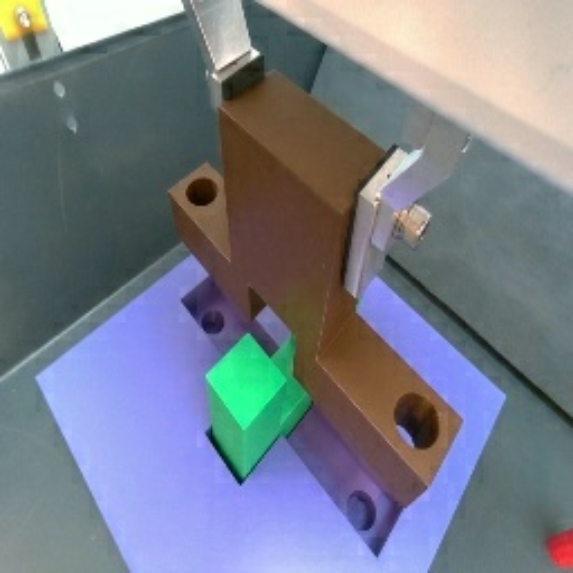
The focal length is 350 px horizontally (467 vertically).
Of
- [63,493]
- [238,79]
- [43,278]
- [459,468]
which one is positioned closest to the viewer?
[238,79]

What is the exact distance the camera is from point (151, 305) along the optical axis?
0.261 metres

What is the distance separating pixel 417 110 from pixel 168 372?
19.8cm

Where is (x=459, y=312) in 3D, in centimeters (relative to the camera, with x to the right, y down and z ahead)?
(17.6, 1.9, 34.0)

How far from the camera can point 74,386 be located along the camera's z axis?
0.225m

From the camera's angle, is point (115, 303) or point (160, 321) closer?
point (160, 321)

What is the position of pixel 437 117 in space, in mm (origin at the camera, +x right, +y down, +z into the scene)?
(39, -32, 86)

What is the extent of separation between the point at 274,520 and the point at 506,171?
1.011ft

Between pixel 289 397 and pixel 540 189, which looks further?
pixel 540 189

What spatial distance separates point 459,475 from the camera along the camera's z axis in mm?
218

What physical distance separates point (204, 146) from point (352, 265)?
27.0 centimetres

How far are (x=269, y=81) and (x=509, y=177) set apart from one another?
0.933 ft

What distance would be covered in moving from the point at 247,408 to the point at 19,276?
0.215 meters

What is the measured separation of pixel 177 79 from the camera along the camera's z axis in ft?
1.013

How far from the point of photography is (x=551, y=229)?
0.307m

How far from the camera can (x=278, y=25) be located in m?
0.364

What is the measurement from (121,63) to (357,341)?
247 mm

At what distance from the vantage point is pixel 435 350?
263mm

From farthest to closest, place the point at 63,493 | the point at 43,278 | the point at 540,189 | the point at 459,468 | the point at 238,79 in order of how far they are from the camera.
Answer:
the point at 540,189, the point at 43,278, the point at 63,493, the point at 459,468, the point at 238,79

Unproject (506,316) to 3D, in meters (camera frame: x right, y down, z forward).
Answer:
(0.211, 0.021, 0.322)

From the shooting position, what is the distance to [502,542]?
25.2 cm

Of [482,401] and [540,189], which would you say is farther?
[540,189]

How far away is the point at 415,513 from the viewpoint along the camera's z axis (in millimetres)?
205
